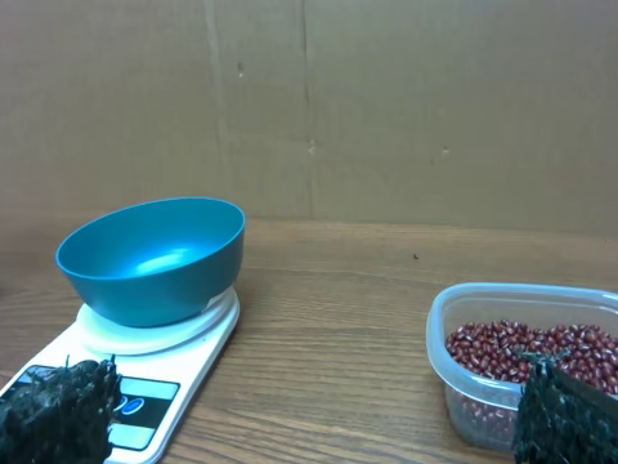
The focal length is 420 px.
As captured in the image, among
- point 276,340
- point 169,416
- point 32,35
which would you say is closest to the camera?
point 169,416

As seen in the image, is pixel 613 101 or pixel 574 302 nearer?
pixel 574 302

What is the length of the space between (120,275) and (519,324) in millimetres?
379

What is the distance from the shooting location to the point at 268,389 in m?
0.343

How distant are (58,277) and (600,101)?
70.7cm

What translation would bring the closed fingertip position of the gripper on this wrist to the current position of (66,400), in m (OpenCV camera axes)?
(-0.048, -0.003, -0.016)

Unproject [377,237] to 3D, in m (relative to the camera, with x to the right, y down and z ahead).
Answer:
(0.097, 0.008, 0.582)

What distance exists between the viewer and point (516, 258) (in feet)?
1.656

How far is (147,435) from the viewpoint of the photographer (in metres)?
0.292

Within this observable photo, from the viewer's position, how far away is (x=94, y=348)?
14.17 inches

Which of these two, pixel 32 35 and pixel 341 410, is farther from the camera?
pixel 32 35

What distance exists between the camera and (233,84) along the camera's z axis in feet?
1.982

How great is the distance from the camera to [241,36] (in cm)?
57.5

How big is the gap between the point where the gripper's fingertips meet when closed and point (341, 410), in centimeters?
24.7

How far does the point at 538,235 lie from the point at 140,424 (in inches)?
20.53

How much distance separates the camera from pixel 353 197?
24.57 inches

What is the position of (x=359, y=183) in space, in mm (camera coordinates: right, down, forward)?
(75, -71, 613)

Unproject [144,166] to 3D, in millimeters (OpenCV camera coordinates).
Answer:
(-270, -107, 697)

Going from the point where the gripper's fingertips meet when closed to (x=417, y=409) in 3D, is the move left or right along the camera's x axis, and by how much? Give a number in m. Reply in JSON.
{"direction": "right", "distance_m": 0.079}

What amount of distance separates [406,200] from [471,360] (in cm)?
33.7

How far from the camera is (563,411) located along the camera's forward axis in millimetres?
80

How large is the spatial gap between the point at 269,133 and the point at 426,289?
1.061ft

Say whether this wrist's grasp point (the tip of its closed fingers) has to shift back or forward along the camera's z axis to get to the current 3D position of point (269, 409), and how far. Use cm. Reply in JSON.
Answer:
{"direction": "forward", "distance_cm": 23.0}

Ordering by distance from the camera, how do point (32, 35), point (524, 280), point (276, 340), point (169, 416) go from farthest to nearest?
point (32, 35), point (524, 280), point (276, 340), point (169, 416)

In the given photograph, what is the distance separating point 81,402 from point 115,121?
0.686 metres

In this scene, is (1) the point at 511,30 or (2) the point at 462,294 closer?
(2) the point at 462,294

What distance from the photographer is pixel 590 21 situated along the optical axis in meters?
0.461
